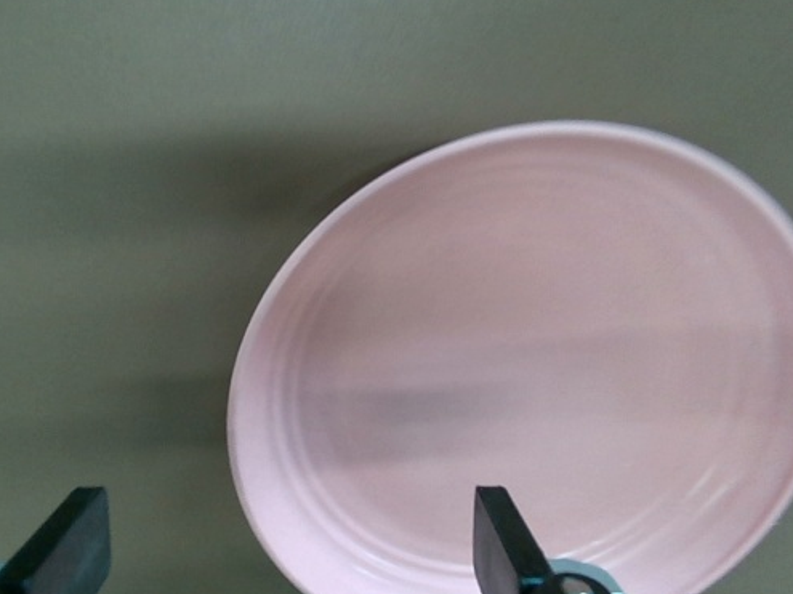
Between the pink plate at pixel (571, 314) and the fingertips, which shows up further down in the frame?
The fingertips are further down in the frame.
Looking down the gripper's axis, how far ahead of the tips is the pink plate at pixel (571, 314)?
Around 5.2 cm to go.
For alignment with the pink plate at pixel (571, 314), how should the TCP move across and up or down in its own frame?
It's 9.2 cm right and 4.1 cm up.
